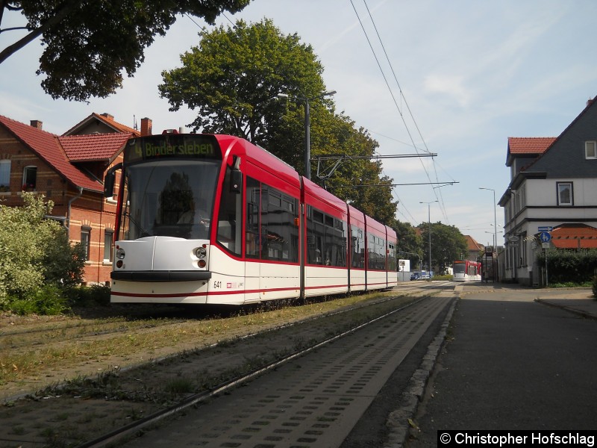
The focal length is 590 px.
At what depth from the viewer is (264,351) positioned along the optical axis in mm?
8070

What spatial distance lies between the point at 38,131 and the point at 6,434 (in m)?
32.5

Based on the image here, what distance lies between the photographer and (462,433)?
418 cm

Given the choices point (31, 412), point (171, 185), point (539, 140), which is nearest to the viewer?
point (31, 412)

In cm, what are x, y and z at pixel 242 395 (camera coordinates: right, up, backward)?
(-52, -157, -545)

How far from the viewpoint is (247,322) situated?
465 inches

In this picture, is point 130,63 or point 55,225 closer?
point 130,63

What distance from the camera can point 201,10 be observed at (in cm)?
1020

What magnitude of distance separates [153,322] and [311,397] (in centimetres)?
695

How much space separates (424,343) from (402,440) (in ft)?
18.8

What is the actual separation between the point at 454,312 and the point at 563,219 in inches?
1262

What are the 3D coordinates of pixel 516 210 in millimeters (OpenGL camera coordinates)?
(19316, 1156, -52562)

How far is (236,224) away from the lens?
12672 mm

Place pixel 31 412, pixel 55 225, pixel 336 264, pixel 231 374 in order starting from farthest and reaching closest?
1. pixel 336 264
2. pixel 55 225
3. pixel 231 374
4. pixel 31 412

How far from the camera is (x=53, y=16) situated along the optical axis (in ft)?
28.5

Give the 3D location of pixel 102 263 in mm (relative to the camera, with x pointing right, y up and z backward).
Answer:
(-10420, -2084, -31594)

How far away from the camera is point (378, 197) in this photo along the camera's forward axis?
180 feet

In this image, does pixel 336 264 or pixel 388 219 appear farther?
pixel 388 219

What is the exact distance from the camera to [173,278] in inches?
461

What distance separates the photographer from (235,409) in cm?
488

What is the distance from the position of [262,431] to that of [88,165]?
30.8 m

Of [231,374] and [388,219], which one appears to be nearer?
[231,374]

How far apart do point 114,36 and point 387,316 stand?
8.90 metres
